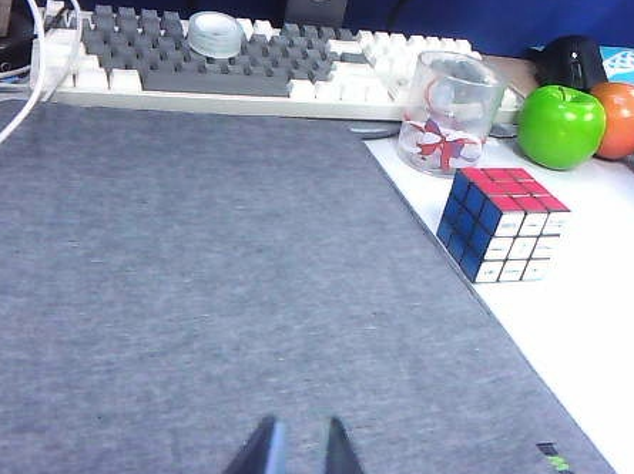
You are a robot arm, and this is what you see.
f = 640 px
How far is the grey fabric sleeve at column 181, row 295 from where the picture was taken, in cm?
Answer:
32.3 centimetres
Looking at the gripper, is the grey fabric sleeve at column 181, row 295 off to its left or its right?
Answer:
left
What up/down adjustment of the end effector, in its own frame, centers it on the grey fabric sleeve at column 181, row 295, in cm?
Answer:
down: 13.3 centimetres
